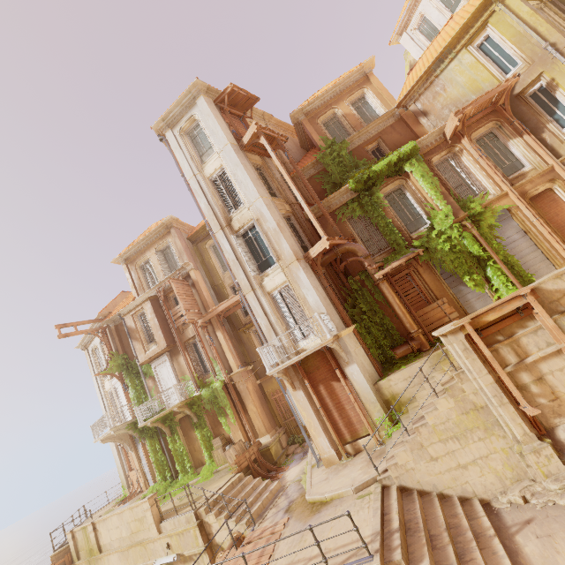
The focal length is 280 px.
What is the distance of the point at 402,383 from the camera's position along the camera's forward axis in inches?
441

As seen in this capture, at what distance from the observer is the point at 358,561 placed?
6328mm

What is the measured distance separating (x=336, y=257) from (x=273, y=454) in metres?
11.5

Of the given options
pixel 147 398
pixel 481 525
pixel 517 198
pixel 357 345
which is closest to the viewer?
pixel 481 525

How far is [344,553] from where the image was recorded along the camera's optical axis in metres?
6.84

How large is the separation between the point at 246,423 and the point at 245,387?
2.15 metres

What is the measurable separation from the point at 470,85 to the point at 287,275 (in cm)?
1418

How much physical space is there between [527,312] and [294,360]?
25.6 feet

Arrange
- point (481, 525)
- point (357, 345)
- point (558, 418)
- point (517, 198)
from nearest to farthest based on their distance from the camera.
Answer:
point (481, 525) < point (558, 418) < point (357, 345) < point (517, 198)

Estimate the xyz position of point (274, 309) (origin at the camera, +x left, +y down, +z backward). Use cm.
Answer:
(37, 131, -1379)

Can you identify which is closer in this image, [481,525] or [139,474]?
[481,525]

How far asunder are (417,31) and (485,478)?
33.4 meters

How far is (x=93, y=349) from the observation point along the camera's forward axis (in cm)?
2456

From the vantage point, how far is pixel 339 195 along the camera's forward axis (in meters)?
15.3

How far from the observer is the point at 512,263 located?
12.9 meters

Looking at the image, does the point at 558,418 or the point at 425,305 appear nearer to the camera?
the point at 558,418

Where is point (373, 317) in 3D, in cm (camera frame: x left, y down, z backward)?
(-440, 168, -1361)

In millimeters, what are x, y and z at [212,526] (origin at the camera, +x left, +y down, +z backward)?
(2828, 9835, -11383)

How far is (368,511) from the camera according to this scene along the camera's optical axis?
792 centimetres

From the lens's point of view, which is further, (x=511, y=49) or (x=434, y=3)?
(x=434, y=3)

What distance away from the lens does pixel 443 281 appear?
45.1 feet

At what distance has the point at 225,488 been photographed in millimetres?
12820

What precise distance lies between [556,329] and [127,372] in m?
23.6
